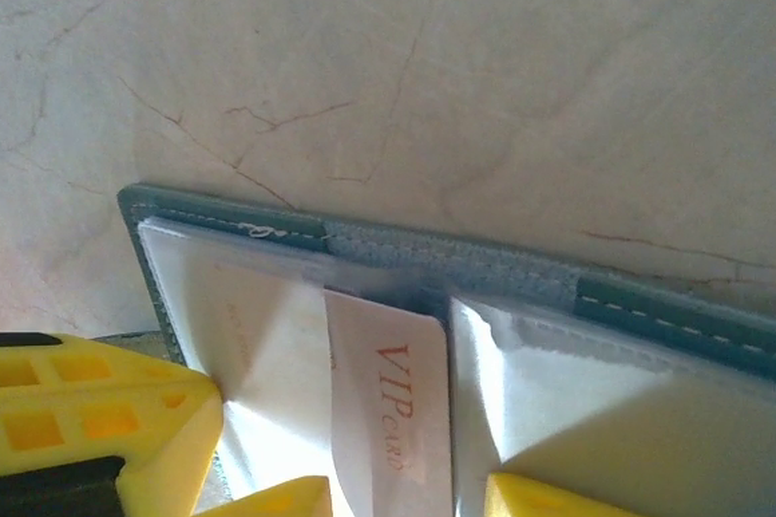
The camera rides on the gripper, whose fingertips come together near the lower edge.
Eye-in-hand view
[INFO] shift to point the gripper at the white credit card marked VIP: 0 centimetres to the left / 1 centimetre up
